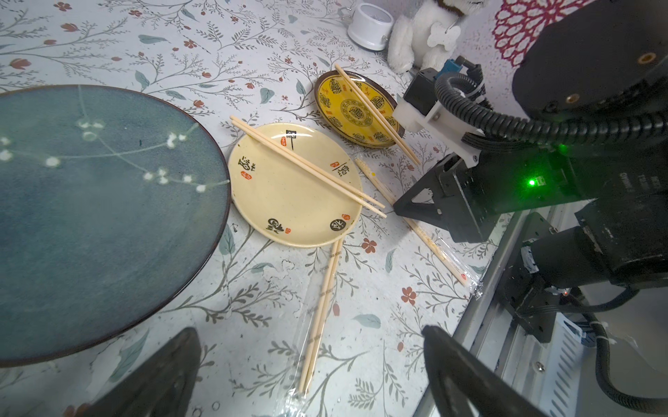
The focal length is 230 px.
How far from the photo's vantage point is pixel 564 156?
0.159 metres

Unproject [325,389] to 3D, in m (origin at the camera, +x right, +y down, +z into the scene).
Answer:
(0.006, 0.136, 0.185)

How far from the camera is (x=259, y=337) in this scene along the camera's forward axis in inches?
7.36

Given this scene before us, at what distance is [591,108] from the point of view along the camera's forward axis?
0.395 ft

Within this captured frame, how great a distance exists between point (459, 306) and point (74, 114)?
0.416 metres

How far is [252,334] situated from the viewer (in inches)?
7.36

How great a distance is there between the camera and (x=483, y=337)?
0.251m

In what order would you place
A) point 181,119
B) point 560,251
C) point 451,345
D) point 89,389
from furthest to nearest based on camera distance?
1. point 560,251
2. point 181,119
3. point 89,389
4. point 451,345

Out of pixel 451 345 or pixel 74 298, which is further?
pixel 74 298

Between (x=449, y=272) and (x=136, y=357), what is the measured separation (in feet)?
0.997

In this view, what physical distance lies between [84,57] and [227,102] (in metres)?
0.154

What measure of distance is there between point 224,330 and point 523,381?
0.302 m

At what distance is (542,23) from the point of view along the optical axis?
1.421 feet

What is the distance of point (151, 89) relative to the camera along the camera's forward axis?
267 millimetres

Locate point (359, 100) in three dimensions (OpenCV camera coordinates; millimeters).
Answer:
(67, -160, 377)

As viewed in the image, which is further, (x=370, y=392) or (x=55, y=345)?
(x=370, y=392)

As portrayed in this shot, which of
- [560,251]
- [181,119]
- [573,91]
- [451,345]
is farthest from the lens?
[560,251]

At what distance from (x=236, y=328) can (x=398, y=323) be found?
0.493 feet

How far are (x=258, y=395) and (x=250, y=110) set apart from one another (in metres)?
0.279

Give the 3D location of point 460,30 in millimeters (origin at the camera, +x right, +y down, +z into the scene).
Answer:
(247, -285, 405)

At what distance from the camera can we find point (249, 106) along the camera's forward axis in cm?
30.1

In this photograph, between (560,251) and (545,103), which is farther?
(560,251)

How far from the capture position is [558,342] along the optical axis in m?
0.276
